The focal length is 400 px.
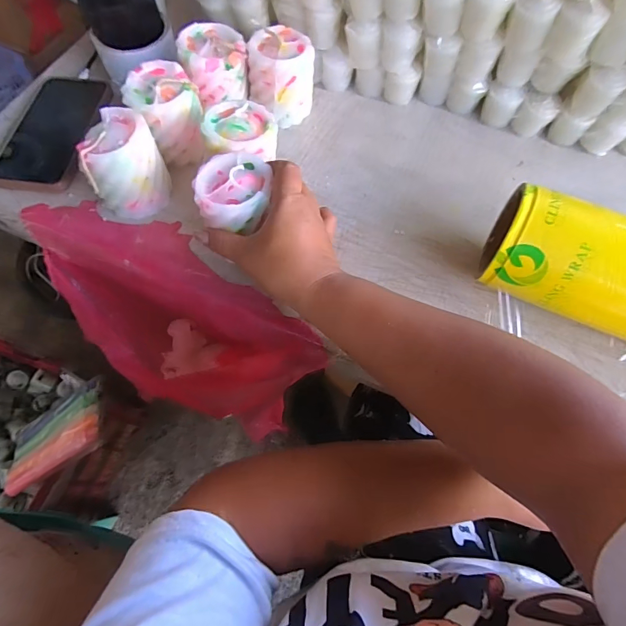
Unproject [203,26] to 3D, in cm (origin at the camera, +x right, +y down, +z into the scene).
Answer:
(-11.4, -29.7, 41.3)

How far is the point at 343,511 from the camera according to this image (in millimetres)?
271

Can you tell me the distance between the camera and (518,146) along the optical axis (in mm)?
449

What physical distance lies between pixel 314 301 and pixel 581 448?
0.172 meters

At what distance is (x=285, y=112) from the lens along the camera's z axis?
0.437 m

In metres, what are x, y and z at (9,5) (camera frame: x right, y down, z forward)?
(-0.862, -0.874, 1.133)

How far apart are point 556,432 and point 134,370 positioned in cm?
40.3

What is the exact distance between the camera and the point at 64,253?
1.336 ft

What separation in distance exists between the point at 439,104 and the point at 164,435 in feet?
3.138

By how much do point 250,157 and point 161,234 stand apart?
0.121 m

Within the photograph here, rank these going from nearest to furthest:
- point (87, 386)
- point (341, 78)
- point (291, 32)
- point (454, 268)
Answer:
point (454, 268) → point (291, 32) → point (341, 78) → point (87, 386)

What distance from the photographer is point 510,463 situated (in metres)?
0.219

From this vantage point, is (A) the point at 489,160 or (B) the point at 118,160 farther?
(A) the point at 489,160

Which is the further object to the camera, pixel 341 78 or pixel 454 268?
pixel 341 78

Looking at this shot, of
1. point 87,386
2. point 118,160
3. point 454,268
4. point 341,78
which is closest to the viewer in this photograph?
point 118,160

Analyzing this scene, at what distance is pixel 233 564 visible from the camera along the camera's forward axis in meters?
0.232

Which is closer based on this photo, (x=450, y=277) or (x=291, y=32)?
(x=450, y=277)

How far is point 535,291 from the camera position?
0.315 metres

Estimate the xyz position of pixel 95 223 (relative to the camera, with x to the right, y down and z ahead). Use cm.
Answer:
(-21.3, -8.8, 39.1)

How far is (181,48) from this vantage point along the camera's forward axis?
39.3 centimetres

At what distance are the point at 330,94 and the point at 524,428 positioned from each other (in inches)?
17.03

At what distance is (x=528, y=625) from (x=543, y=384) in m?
0.120

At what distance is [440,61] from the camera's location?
1.358ft
